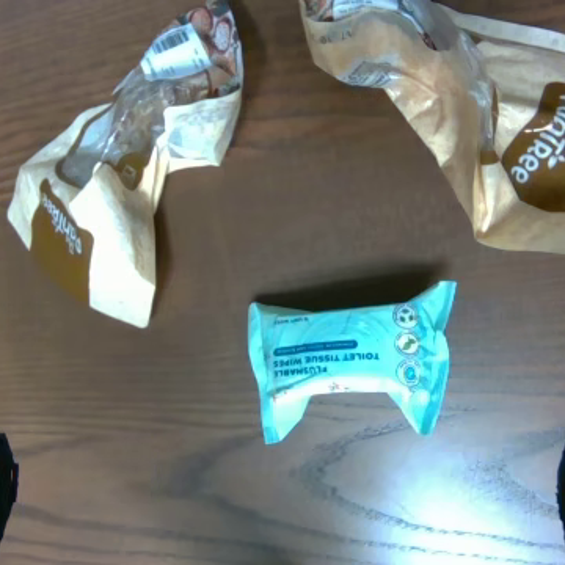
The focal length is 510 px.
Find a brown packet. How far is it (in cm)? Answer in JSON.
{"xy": [531, 104], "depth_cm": 26.0}
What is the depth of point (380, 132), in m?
0.316
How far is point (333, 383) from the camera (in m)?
0.281
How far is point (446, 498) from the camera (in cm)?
31.1
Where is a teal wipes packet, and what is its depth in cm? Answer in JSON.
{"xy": [361, 350], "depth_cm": 27.8}
